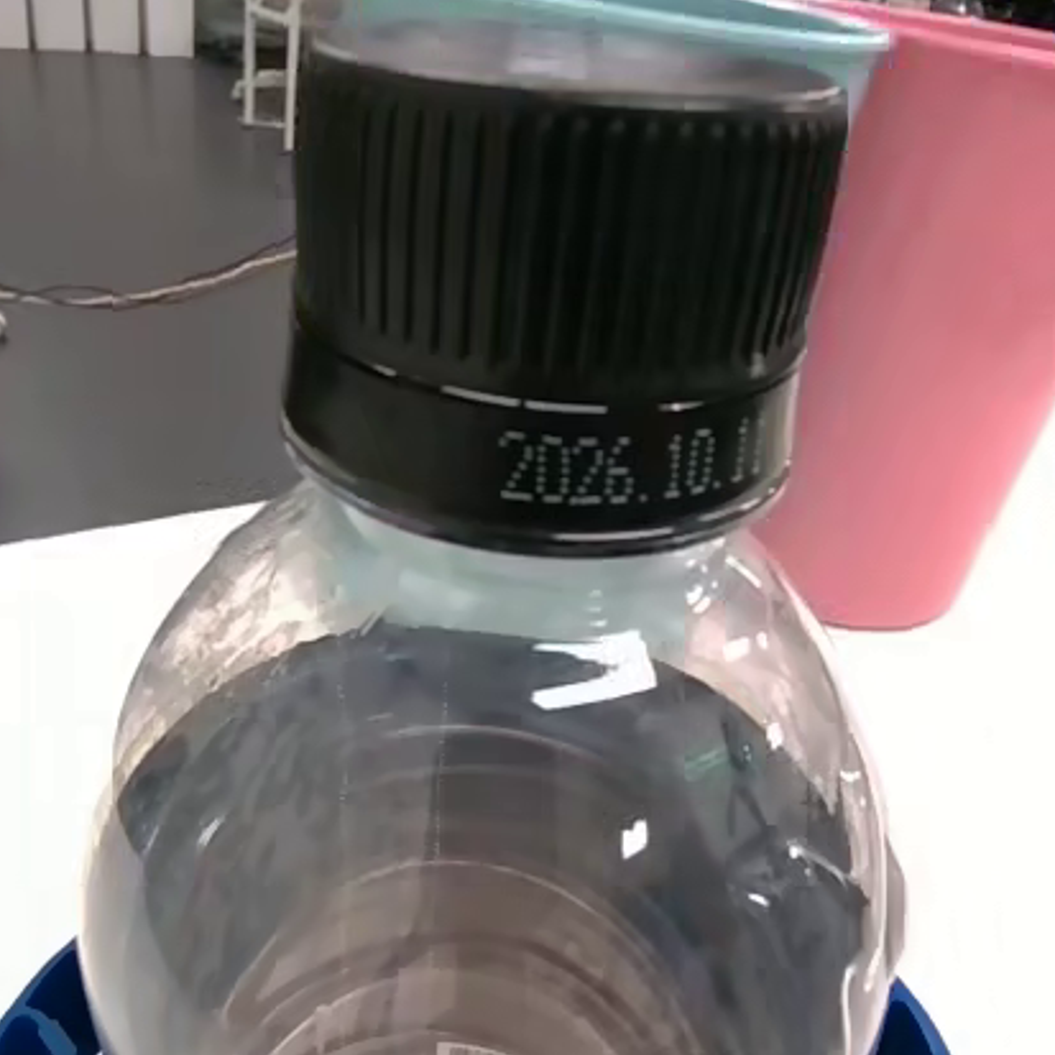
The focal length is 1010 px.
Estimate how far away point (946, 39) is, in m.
0.31
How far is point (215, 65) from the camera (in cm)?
592.4
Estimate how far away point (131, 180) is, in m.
3.70
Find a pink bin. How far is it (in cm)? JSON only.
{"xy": [959, 261], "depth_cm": 33.5}
